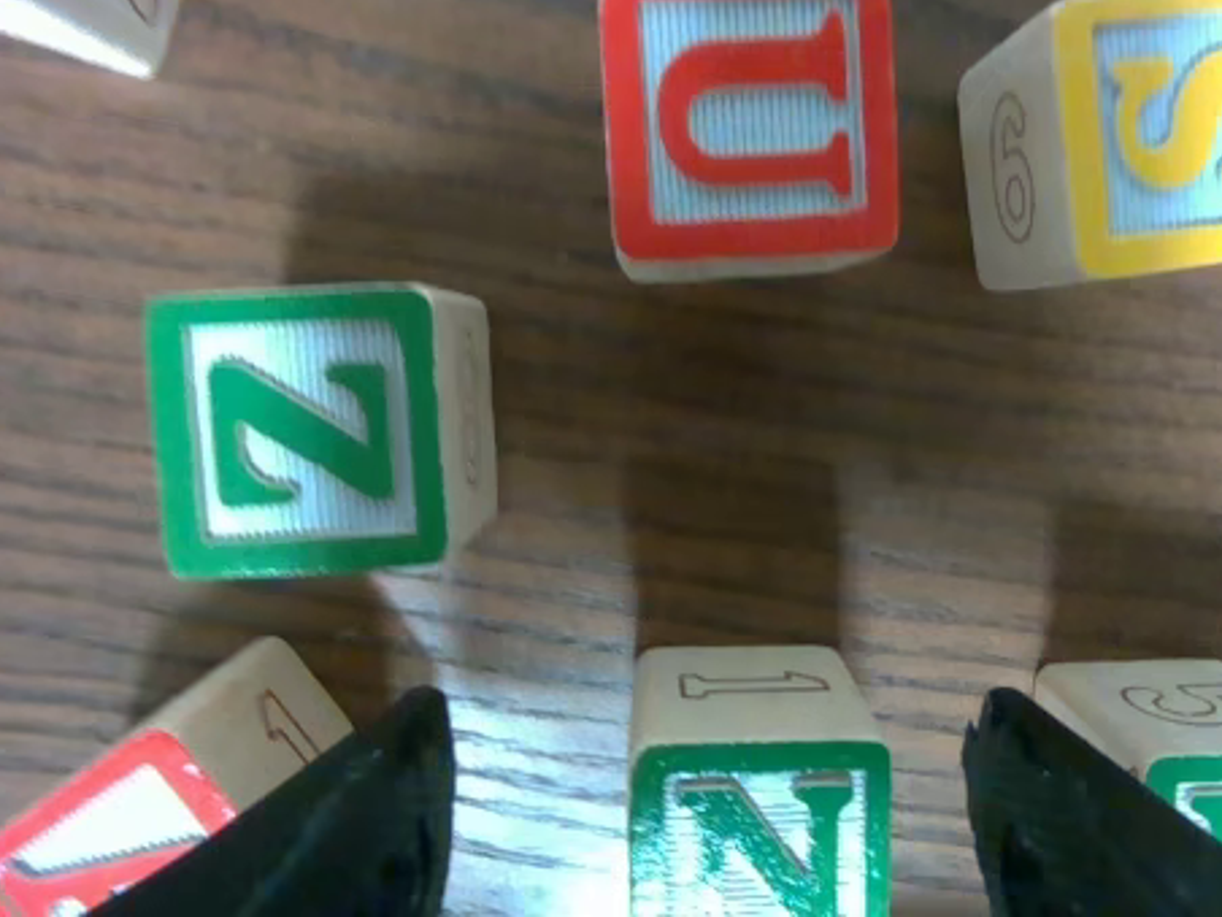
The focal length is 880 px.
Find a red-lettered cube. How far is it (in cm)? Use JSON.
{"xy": [747, 74], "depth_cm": 8.9}
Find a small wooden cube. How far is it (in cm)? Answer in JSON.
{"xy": [761, 753], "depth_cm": 9.7}
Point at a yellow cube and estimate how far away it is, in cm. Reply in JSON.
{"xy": [1144, 104], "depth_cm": 9.3}
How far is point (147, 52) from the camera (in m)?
0.11
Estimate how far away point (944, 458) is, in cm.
12.6
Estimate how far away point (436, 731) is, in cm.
9.2
